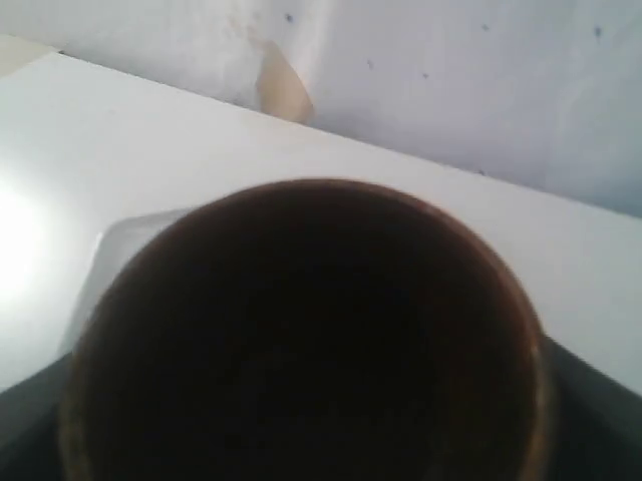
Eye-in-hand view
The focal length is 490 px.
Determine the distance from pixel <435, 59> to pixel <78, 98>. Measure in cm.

64.6

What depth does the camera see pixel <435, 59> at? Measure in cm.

52.5

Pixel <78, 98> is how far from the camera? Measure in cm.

87.1

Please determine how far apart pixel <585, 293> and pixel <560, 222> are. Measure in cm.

8.1

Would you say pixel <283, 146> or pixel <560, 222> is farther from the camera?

pixel <283, 146>

